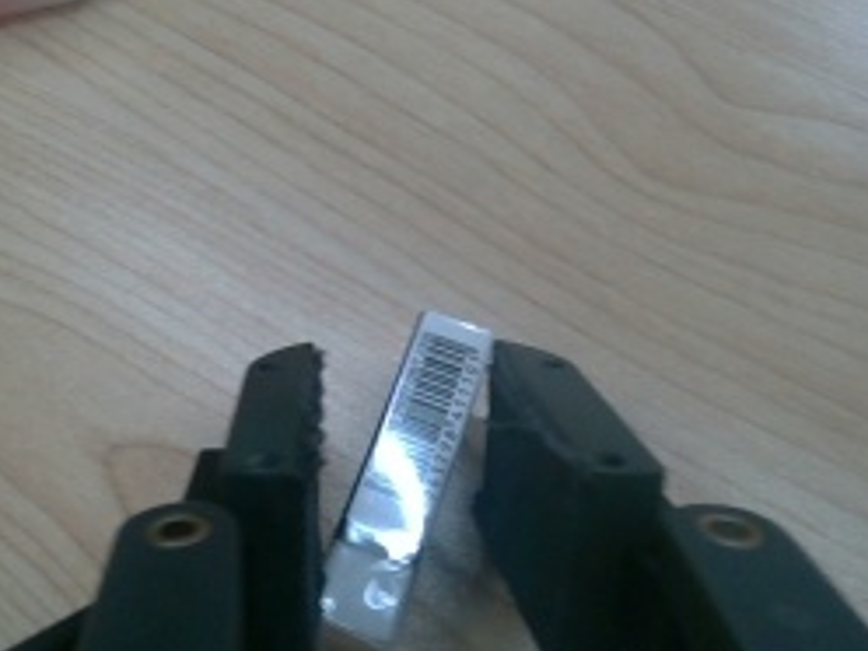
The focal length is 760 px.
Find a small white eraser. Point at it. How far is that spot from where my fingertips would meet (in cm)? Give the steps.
Where the fingertips would meet: pixel (398, 407), depth ≈ 11.2 cm
Small white eraser: pixel (407, 463), depth ≈ 9.6 cm
Ahead = object depth - fingertip depth = 9.6 - 11.2 = -1.6 cm
Right of the fingertips ≈ 0.0 cm
Down from the fingertips ≈ 0.6 cm
Distance = √(ahead² + right² + down²) = √((-1.6)² + 0.0² + 0.6²) = 1.7 cm
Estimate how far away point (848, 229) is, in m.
0.130
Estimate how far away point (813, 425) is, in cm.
11.5
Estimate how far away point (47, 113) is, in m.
0.145
